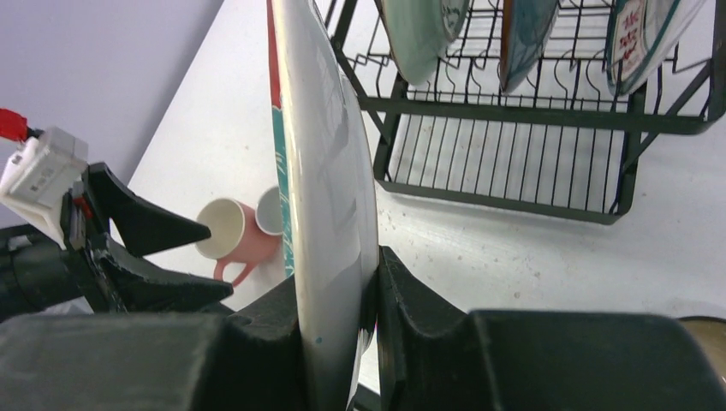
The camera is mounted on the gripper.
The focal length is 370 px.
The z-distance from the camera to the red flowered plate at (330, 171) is 8.8 centimeters.
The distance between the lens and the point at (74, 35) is 57.9 centimeters.
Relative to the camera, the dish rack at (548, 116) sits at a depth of 24.5 centimeters.
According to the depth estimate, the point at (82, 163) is 25.0 centimeters from the camera.
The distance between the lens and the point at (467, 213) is 48.4 centimeters.
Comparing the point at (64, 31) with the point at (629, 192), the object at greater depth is the point at (64, 31).
